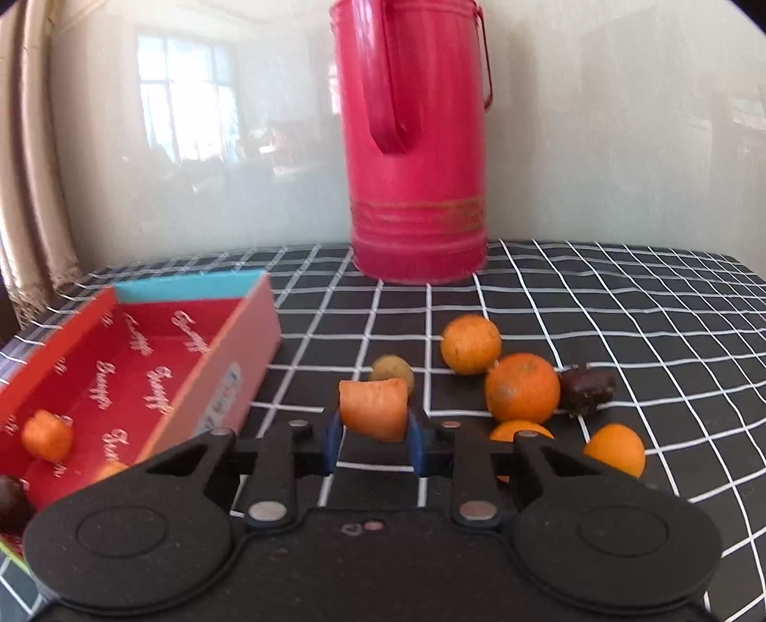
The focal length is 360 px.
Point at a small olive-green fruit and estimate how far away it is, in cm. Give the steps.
Pixel: (392, 368)
Endpoints: (373, 364), (414, 379)
Size in pixels = sqrt((414 - 373)^2 + (379 - 364)^2) = 44 px
Actual size: about 2.5 cm
Depth = focal length * actual size / size in pixels = 360 * 2.5 / 44 = 20.5 cm
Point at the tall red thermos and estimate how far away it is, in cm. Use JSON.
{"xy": [415, 143], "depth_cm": 26.5}
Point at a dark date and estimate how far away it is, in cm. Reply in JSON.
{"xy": [586, 388], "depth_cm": 16.4}
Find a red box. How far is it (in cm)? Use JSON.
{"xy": [249, 329], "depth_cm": 20.6}
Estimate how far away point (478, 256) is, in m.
0.338
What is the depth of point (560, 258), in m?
0.359
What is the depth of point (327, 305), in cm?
30.8
